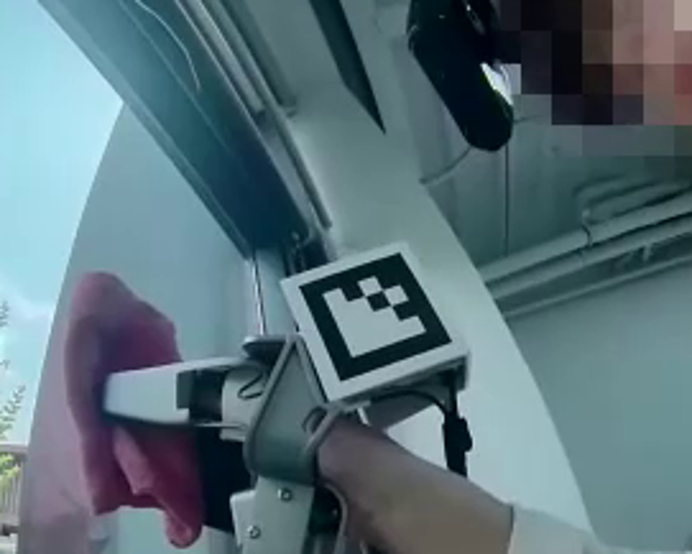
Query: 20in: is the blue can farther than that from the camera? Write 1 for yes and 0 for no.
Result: I can't find the blue can in this picture.
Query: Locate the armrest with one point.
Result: This photo doesn't show any armrest.
Query: What distance separates the point at (407, 379) from the point at (483, 192)? Give it in inches. Answer in a sentence.
Result: distance from the point at (407, 379) to the point at (483, 192) is roughly 85.7in
Query: Is the point at (598, 284) farther from the camera than the point at (233, 202)? Write 1 for yes and 0 for no.
Result: 1
